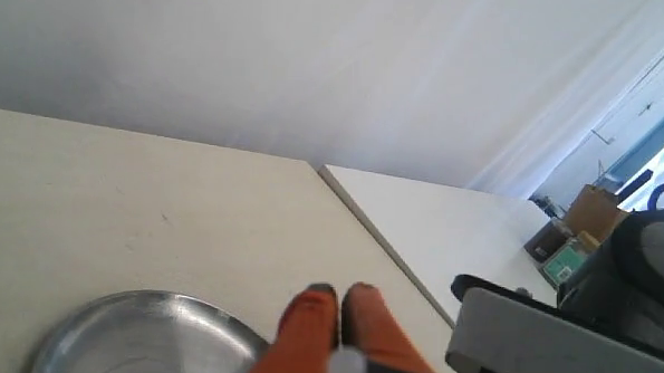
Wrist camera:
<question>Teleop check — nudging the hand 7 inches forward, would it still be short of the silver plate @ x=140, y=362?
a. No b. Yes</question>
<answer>b. Yes</answer>
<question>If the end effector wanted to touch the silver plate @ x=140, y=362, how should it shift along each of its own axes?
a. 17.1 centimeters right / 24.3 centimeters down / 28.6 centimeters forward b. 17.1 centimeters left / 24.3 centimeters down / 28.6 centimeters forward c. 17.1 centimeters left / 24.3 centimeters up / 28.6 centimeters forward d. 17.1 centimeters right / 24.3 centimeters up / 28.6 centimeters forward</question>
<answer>b. 17.1 centimeters left / 24.3 centimeters down / 28.6 centimeters forward</answer>
